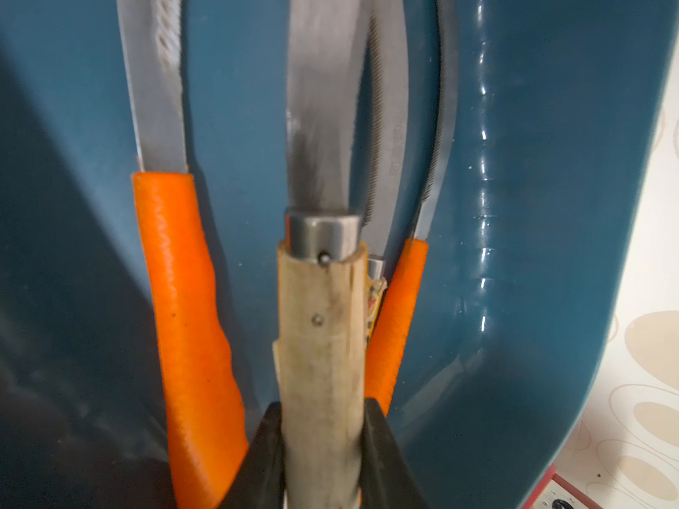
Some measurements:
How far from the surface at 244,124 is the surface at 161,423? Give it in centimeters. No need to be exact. ~10 cm.
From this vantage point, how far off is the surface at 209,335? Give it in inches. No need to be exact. ~4 in.
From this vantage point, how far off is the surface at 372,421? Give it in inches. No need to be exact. ~3 in.
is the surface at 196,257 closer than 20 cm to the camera Yes.
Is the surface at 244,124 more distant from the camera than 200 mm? No.
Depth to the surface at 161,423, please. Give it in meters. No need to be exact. ~0.10 m.
